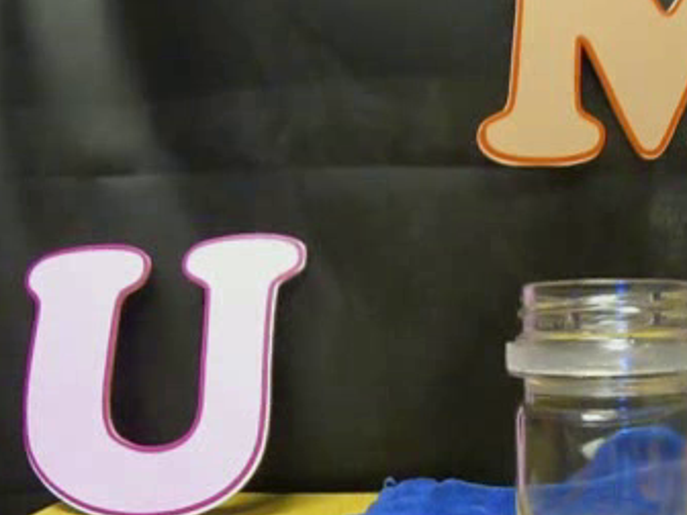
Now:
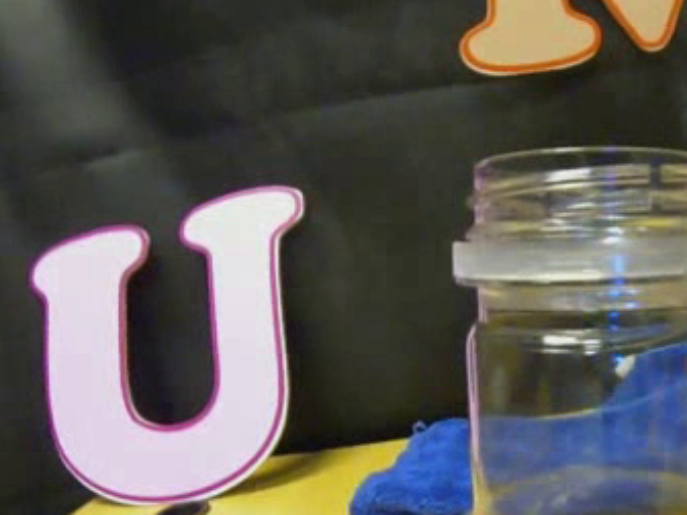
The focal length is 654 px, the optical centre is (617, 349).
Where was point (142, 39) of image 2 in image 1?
[179, 68]
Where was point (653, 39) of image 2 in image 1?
[651, 147]
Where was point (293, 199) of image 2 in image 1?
[297, 251]
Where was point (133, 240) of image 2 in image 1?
[136, 262]
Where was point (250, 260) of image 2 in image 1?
[248, 302]
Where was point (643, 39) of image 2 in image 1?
[642, 146]
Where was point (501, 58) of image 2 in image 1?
[513, 148]
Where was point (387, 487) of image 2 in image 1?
out of view
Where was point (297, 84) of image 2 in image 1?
[319, 142]
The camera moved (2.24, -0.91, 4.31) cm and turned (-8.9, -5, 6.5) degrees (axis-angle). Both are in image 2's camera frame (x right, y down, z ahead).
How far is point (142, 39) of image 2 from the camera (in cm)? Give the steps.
Match in image 1: (179, 68)
Lens distortion: too large to triangulate
Depth by eye ≈ 44.4 cm
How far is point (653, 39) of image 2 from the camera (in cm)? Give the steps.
Match in image 1: (651, 147)
Lens distortion: too large to triangulate
Depth by eye ≈ 52.3 cm
